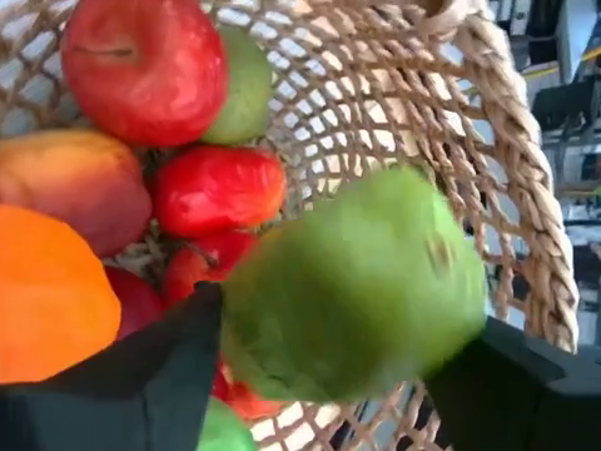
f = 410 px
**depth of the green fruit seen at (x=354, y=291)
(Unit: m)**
0.075

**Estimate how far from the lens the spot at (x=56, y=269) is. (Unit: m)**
0.130

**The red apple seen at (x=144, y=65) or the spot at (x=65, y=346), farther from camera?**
red apple seen at (x=144, y=65)

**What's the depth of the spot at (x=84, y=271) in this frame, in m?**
0.138

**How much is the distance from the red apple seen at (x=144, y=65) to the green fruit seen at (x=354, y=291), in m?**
0.141

